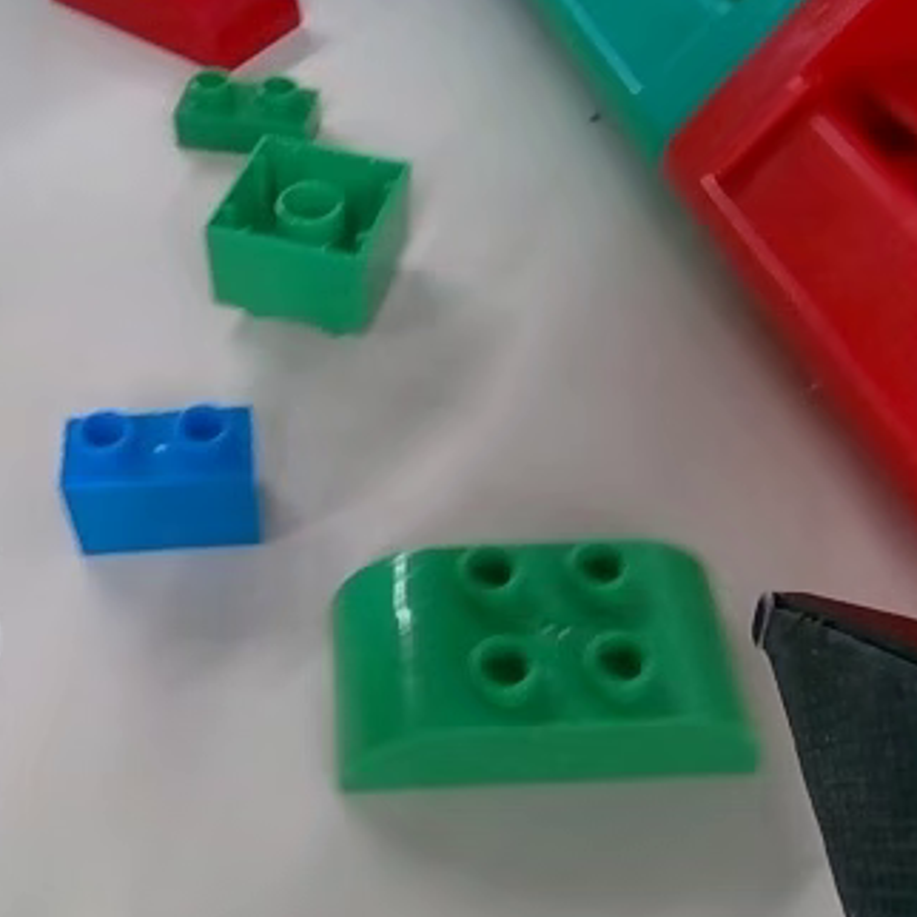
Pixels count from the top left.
Question: After swapping the small blue brick at pixel column 166, row 477 with the green curved-top brick at pixel column 545, row 662, is the green curved-top brick at pixel column 545, row 662 on the right or left side of the small blue brick at pixel column 166, row 477, as seen by the camera?
Answer: Left.

Question: If someone said the green curved-top brick at pixel column 545, row 662 is to the right of the small blue brick at pixel column 166, row 477 in this photo, would they be wrong?
Answer: No.

Question: Sliding a ruler held flat across the picture from its bottom edge upward, which of the small blue brick at pixel column 166, row 477 or the green curved-top brick at pixel column 545, row 662 does the ruler reach first?
Answer: The green curved-top brick.

